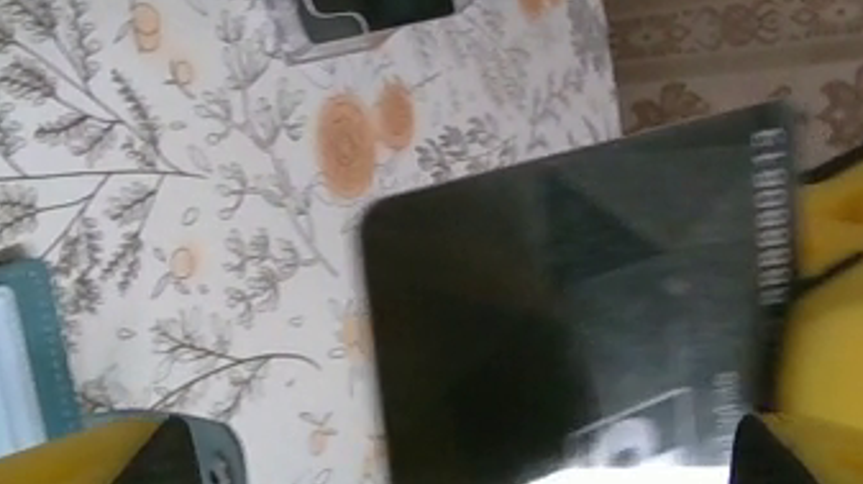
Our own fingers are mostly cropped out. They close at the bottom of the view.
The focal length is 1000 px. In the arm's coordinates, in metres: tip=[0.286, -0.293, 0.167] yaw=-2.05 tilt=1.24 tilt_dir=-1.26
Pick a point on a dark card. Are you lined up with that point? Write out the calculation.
Dark card: pixel (577, 428)
Going straight down, the gripper lands at: (413, 460)
Offset right in the image ≈ 0.013 m
Offset up in the image ≈ 0.002 m
Image right, in the arm's axes = (cos(yaw), sin(yaw)) = (cos(-2.05), sin(-2.05)) = (-0.461, -0.887)
Image up, in the arm's axes = (-sin(yaw), cos(yaw)) = (0.887, -0.461)
Move = offset right × image right + offset up × image up = 0.013 × (-0.461, -0.887) + 0.002 × (0.887, -0.461) = (-0.004, -0.012) m
New position = tip + move = (0.286, -0.293) + (-0.004, -0.012) = (0.282, -0.305) m
Distance to move = √((-0.004)² + (-0.012)²) = 0.013 m
Lined up (within 0.02 m)? 0.013 < 0.02, so yes
